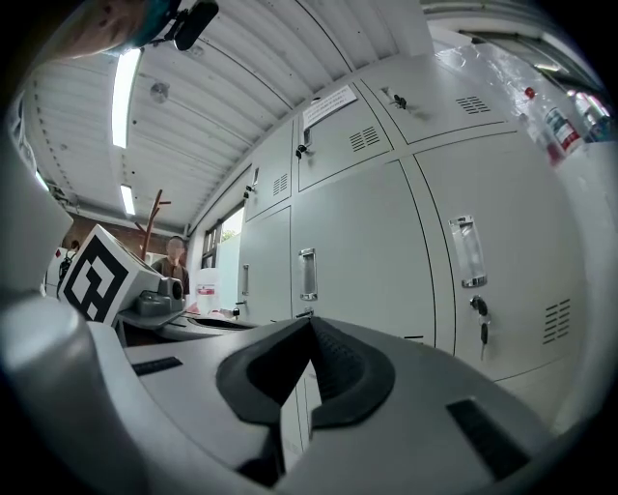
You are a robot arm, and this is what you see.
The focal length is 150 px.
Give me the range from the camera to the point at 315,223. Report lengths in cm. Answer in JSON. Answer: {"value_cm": 33.8}
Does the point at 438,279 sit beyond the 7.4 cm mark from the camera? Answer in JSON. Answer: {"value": true}
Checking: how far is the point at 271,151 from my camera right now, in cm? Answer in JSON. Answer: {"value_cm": 56.8}
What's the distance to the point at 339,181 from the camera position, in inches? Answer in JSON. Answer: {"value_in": 12.5}
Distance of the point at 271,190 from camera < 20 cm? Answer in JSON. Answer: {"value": false}
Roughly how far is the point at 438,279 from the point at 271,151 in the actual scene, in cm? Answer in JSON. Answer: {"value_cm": 71.2}
